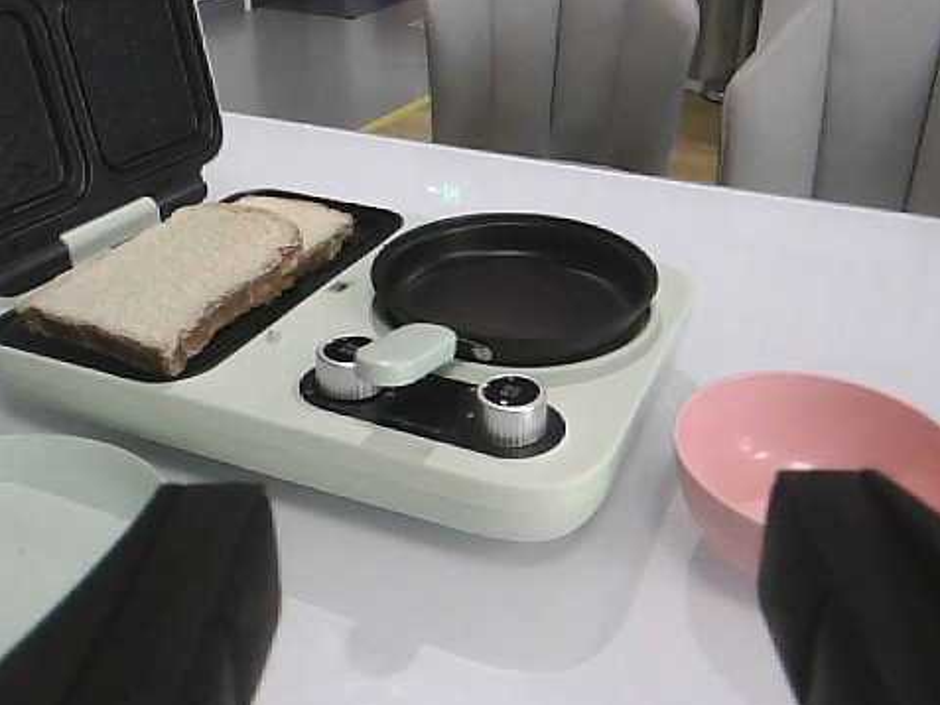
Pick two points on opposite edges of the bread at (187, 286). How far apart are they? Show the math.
Physical size ≈ 13.2 cm
Edges: (83, 344), (296, 227)
Apparent size = √((296 - 83)² + (344 - 227)²) = 243 px
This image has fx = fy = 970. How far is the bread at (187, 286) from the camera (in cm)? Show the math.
Distance = focal length × physical size / apparent size = 970 × 13.2 / 243 = 52.7 cm
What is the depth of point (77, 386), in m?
0.490
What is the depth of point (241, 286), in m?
0.516
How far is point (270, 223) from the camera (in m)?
0.571
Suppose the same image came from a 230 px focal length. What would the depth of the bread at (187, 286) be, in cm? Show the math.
Distance = focal length × physical size / apparent size = 230 × 13.2 / 243 = 12.5 cm
